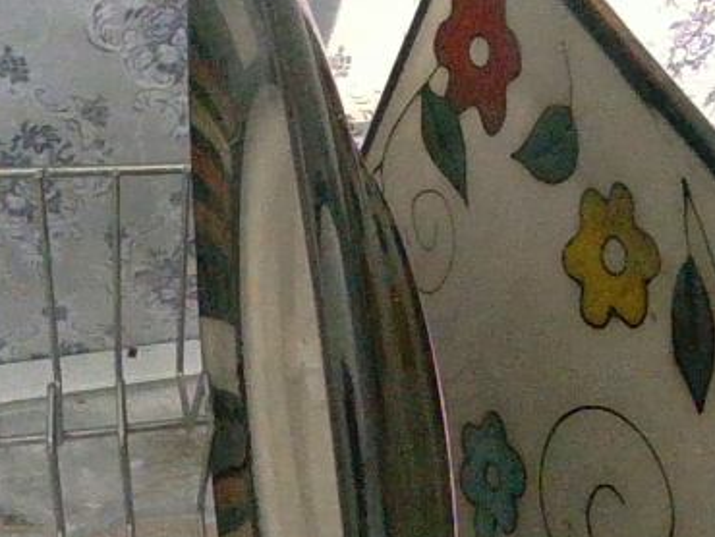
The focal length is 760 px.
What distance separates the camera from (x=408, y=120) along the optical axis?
0.25 m

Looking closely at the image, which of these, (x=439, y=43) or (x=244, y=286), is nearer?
(x=244, y=286)

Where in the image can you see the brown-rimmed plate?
(315, 327)

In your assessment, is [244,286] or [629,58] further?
[244,286]

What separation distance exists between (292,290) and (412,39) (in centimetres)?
10.9

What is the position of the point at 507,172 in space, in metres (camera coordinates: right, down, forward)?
(0.040, -0.026, 0.204)

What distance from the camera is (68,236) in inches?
12.61

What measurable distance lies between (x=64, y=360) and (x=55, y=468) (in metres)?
0.06

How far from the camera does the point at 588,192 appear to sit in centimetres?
17.2

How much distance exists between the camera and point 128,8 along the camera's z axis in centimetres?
25.7

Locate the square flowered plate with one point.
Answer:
(634, 385)

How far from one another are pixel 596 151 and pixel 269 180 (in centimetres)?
7.2

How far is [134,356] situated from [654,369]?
0.869 feet

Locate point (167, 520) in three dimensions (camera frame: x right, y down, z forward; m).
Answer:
(-0.079, 0.104, 0.309)

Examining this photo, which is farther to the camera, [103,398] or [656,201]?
[103,398]

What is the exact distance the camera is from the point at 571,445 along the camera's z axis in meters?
0.18

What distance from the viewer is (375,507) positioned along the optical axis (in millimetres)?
69

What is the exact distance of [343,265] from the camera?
7.4 centimetres

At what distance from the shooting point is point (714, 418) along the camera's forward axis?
0.454ft
